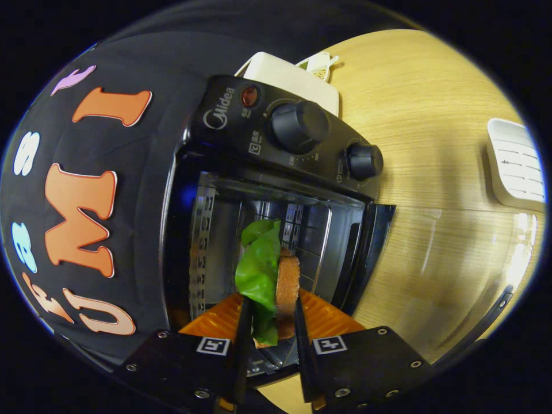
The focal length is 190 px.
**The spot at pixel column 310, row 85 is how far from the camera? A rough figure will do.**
0.19 meters

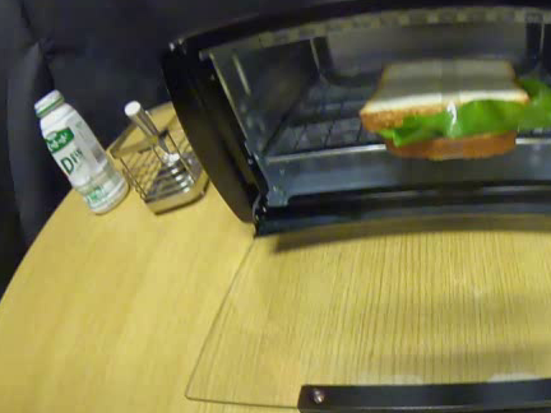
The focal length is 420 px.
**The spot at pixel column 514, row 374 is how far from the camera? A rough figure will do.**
0.18 meters

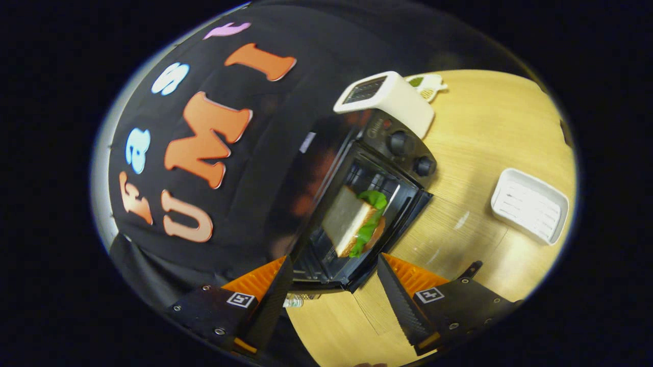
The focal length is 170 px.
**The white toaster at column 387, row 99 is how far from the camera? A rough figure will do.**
0.23 meters

